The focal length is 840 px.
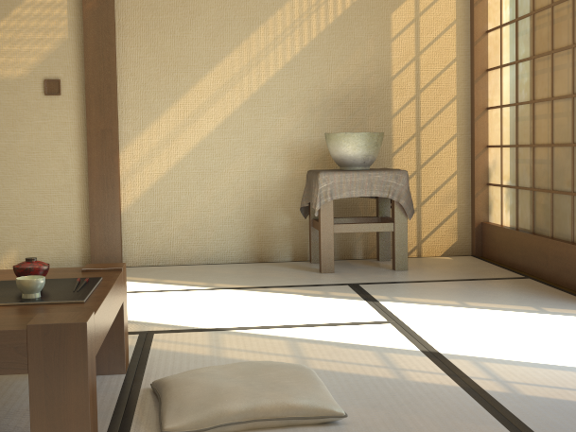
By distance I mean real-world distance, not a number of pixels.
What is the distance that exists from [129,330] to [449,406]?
1.54 m

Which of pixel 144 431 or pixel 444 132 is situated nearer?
pixel 144 431

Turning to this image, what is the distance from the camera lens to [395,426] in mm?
2185

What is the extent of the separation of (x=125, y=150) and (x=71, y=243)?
26.9 inches

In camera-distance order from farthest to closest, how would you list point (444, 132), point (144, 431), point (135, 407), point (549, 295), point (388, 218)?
1. point (444, 132)
2. point (388, 218)
3. point (549, 295)
4. point (135, 407)
5. point (144, 431)

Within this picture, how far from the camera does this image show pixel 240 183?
5.44 m

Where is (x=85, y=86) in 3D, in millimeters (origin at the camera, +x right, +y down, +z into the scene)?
(-1261, -808, 5224)

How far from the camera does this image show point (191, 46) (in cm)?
534

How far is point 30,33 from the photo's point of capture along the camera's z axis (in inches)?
206

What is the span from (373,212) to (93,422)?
3.79m

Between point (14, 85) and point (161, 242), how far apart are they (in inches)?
52.9

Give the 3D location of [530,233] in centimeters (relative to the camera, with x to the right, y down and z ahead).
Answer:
(138, 10, 475)

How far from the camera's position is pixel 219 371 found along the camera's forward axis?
97.1 inches

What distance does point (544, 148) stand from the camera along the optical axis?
4625 millimetres

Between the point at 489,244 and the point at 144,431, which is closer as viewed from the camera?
the point at 144,431

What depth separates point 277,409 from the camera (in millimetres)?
2191

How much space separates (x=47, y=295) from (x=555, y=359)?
167 centimetres

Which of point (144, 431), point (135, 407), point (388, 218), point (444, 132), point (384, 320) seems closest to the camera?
point (144, 431)

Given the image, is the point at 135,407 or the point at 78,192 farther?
the point at 78,192

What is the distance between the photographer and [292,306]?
12.7 ft

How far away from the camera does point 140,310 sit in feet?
12.6

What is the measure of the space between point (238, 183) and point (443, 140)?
139 centimetres

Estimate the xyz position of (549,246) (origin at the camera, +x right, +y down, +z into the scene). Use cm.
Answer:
(140, 16, 447)
